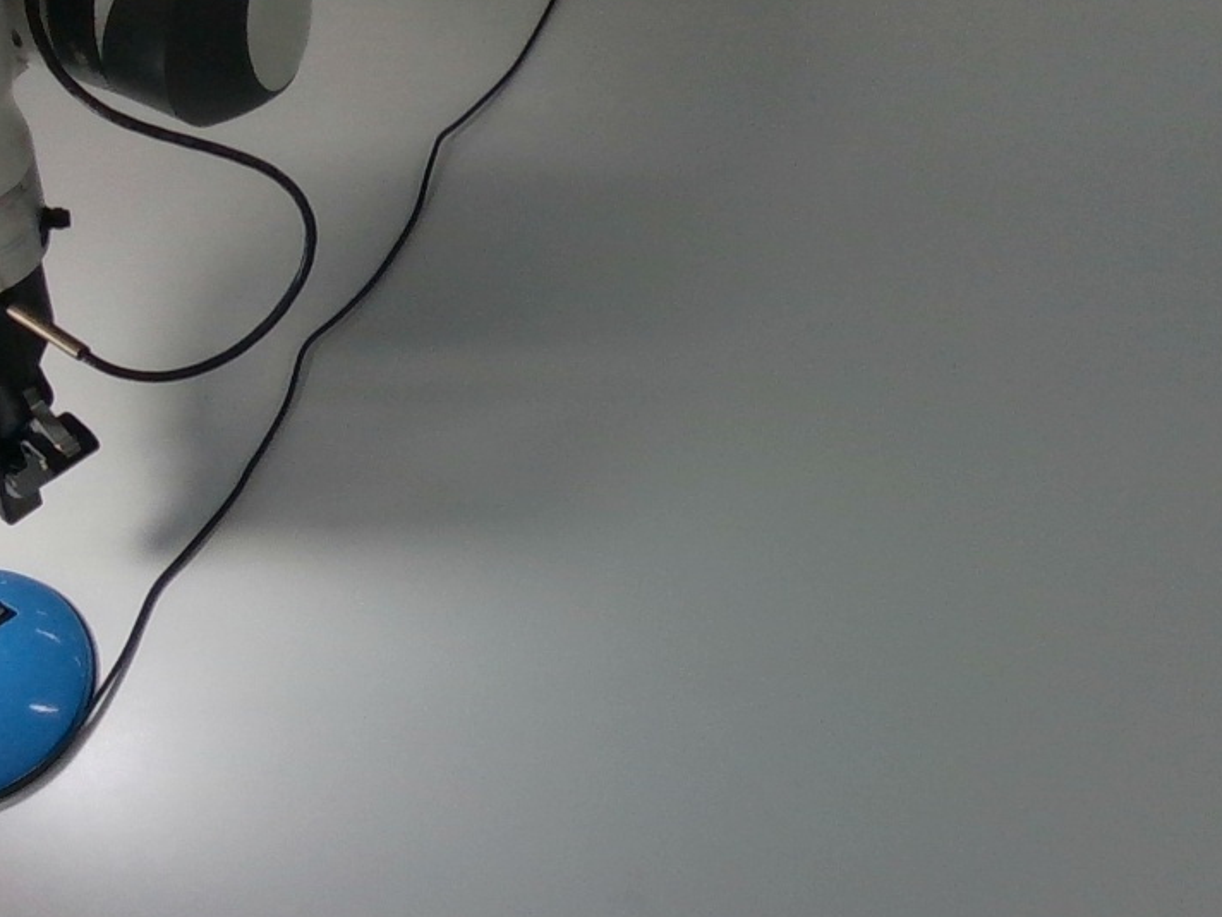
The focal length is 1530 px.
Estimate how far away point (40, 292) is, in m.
0.691
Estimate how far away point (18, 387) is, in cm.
70.4
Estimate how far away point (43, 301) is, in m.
0.695
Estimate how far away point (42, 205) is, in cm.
66.2
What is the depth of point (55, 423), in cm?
72.6
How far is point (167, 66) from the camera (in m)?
0.618
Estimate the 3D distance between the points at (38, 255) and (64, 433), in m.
0.098
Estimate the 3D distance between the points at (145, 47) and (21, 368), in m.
0.172
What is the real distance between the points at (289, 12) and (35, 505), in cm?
31.7
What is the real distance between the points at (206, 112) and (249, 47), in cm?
3.8
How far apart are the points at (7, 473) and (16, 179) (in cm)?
18.7
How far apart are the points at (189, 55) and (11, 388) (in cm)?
19.1
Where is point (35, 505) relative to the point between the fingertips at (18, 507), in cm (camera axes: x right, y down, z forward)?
1.4, -0.1, -1.0
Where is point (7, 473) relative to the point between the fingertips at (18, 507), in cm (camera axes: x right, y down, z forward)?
1.5, -1.6, -4.4
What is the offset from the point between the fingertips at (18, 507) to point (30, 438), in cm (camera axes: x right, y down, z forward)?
2.7, -3.3, -4.6
